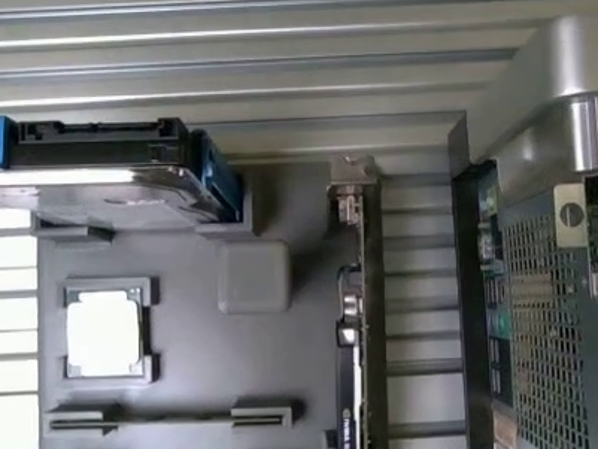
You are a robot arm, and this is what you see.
<question>how far is pixel (x=431, y=129) from the hard drive @ (x=78, y=179) in real life
1. 23.3 cm 2. 11.4 cm</question>
<answer>1</answer>
<question>How far away from the viewer does pixel (x=35, y=82) sit?
1. 21.2 cm 2. 39.6 cm</question>
<answer>2</answer>
<question>Please report the distance between the lens and the gpu @ (x=352, y=324).
1. 29.3 cm 2. 56.7 cm 3. 15.2 cm 4. 7.9 cm</question>
<answer>1</answer>
<question>From the camera's viewpoint, is the hard drive @ (x=78, y=179) closer in than pixel (x=488, y=254)?
1. Yes 2. No</question>
<answer>1</answer>
